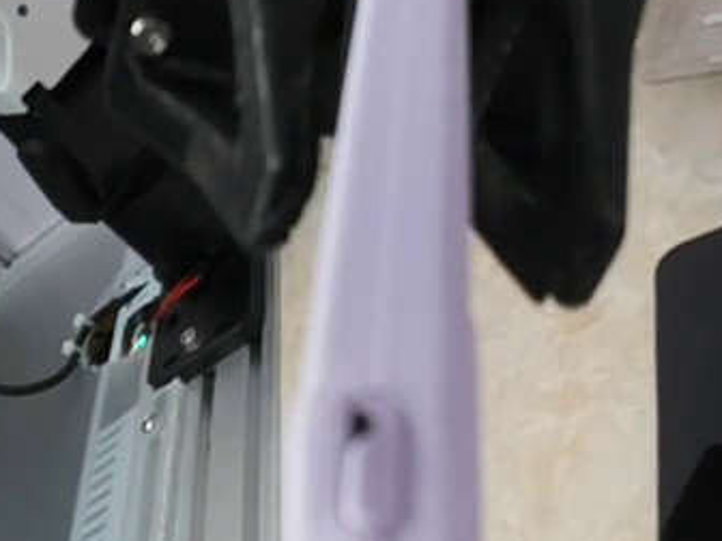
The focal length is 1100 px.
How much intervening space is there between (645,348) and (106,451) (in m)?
0.301

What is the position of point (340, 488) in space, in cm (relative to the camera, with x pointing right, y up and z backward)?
(-0.1, -1.3, -6.5)

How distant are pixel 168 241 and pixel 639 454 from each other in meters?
0.327

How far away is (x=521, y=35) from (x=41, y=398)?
53.4cm

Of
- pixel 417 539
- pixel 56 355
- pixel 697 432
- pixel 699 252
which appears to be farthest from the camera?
pixel 56 355

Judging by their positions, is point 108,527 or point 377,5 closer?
point 377,5

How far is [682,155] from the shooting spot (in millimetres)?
413

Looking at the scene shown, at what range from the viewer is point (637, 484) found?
0.323 meters

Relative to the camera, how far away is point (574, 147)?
14.4cm

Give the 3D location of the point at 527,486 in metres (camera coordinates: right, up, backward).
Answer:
(0.054, -0.070, -0.352)

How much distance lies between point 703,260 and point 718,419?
2.67 inches

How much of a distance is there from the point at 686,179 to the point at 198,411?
253 mm

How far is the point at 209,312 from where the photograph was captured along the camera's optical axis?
55.4 centimetres

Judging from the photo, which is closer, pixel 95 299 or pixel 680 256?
pixel 680 256

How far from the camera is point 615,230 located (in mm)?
135

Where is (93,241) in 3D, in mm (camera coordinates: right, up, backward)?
(-191, 20, -772)

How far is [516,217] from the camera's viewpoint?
0.160 meters

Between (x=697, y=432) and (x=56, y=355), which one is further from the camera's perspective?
(x=56, y=355)

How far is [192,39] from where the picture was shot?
0.583 ft

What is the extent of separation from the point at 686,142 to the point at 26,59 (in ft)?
0.994

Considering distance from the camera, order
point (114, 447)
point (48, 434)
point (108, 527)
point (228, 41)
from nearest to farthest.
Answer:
1. point (228, 41)
2. point (108, 527)
3. point (114, 447)
4. point (48, 434)

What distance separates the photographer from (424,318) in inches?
3.02

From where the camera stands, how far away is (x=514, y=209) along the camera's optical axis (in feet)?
0.528
